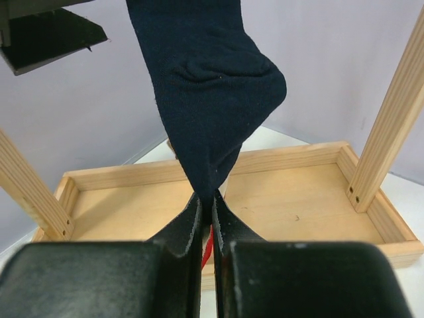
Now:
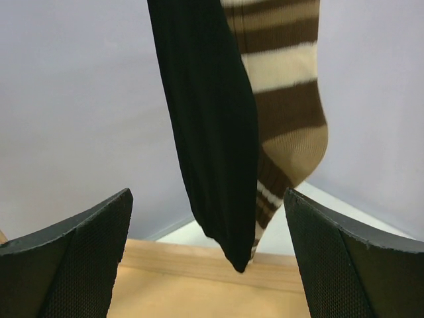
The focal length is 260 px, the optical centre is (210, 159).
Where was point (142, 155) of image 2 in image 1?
[102, 103]
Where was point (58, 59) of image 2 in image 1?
hidden
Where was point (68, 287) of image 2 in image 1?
on the gripper
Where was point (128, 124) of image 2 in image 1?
[90, 77]
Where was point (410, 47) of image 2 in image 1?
[283, 21]
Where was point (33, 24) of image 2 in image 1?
out of view
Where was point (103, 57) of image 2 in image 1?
hidden
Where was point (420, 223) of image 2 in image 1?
[292, 127]
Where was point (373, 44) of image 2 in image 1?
[264, 16]
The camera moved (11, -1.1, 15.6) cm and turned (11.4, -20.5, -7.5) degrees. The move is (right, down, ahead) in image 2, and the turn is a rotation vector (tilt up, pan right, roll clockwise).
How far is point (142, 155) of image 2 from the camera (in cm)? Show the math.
Match in image 1: (102, 103)
Lens distortion: small
Corrected for the turn = (102, 103) rotated by (-11.4, 20.5, 7.5) degrees = (206, 152)
Parallax in x = 206 − 142 = 64 px
Pixels from centre = 206 − 210 = -4 px
Depth = (focal length × move right − pixels from centre × move ahead) / parallax = (260 × 11 − (-4) × 15.6) / 64 = (2860 − (-62.4)) / 64 = 2922.4 / 64 = 45.7 cm
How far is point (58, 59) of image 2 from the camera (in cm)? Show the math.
Match in image 1: hidden, so can't triangulate
Depth ≈ 34.8 cm
